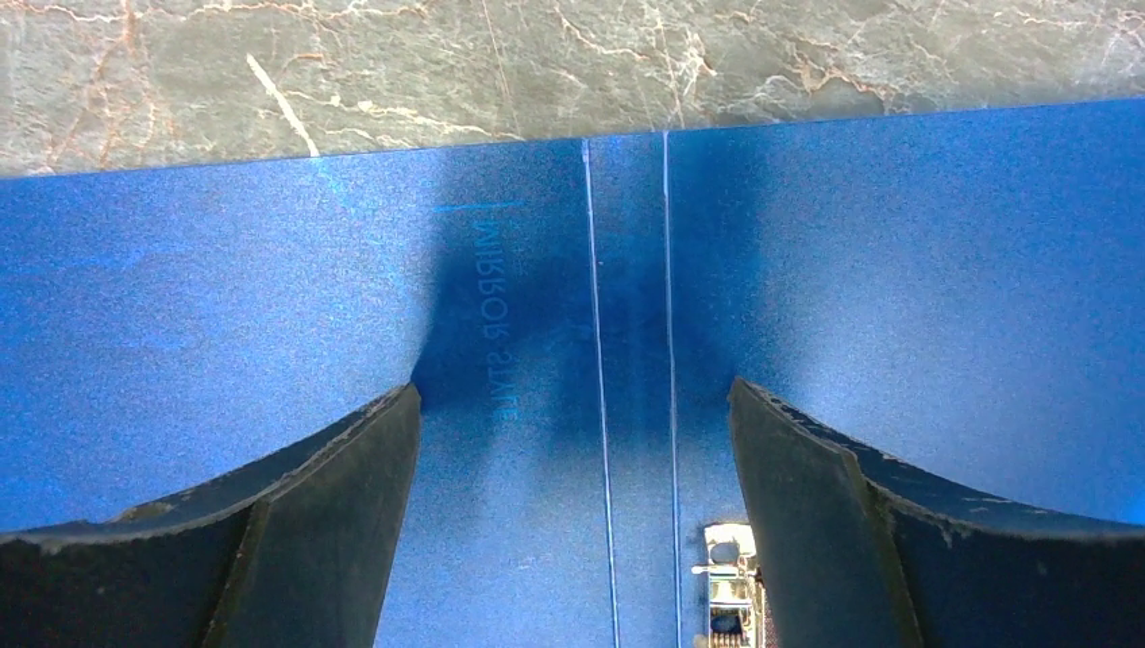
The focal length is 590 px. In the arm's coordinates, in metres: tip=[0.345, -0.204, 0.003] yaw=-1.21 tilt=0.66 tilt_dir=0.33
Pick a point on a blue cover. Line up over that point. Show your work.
Blue cover: at (889, 263)
Going straight down, the gripper lands at: (574, 398)
Offset right in the image: about 0.077 m
Offset up in the image: about 0.034 m
Image right, in the arm's axes = (cos(yaw), sin(yaw)) = (cos(-1.21), sin(-1.21)) = (0.353, -0.936)
Image up, in the arm's axes = (-sin(yaw), cos(yaw)) = (0.936, 0.353)
Move = offset right * image right + offset up * image up = 0.077 * (0.353, -0.936) + 0.034 * (0.936, 0.353) = (0.059, -0.060) m
Target = tip + move = (0.345, -0.204) + (0.059, -0.060) = (0.404, -0.264) m
Length of the move = sqrt(0.059^2 + (-0.060)^2) = 0.084 m
Lined up already (within 0.02 m)? 0.084 >= 0.02, so no
